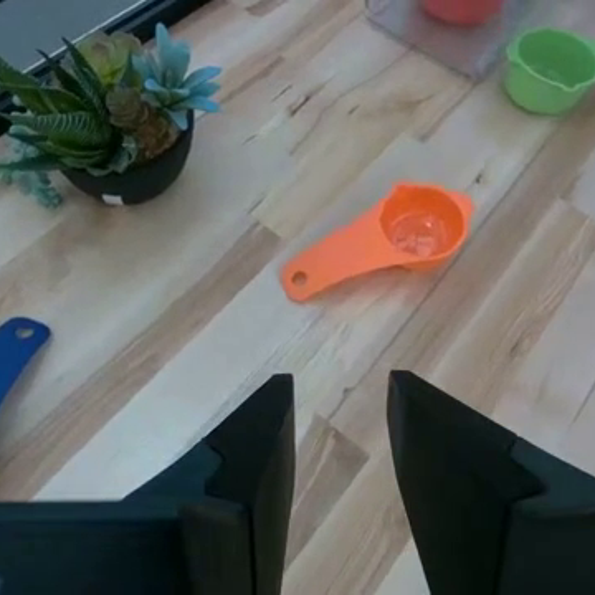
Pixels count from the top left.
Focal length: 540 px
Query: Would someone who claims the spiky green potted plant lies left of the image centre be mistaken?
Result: no
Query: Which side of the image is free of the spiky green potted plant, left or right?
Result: right
